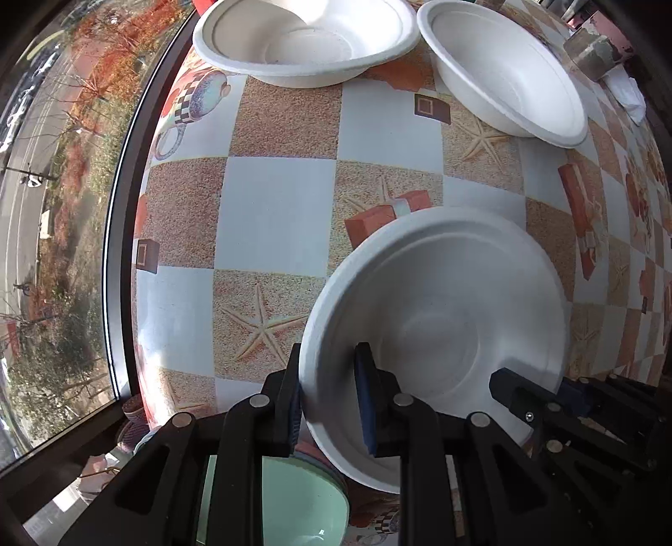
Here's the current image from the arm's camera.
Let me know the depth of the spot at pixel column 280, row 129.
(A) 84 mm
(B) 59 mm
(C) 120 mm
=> (C) 120 mm
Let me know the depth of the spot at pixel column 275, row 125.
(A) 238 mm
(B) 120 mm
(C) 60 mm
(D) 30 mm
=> (B) 120 mm
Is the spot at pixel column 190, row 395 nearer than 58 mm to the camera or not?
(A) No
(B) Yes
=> (A) No
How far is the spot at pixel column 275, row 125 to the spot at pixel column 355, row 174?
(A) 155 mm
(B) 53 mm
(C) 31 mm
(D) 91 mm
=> (B) 53 mm
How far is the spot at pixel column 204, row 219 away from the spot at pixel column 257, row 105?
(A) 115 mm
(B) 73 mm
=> (B) 73 mm
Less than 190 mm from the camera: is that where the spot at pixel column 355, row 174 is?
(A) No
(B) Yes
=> (B) Yes
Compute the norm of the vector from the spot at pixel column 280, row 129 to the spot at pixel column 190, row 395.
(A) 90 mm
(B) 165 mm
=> (B) 165 mm
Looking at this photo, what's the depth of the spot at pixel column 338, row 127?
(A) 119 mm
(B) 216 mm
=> (A) 119 mm
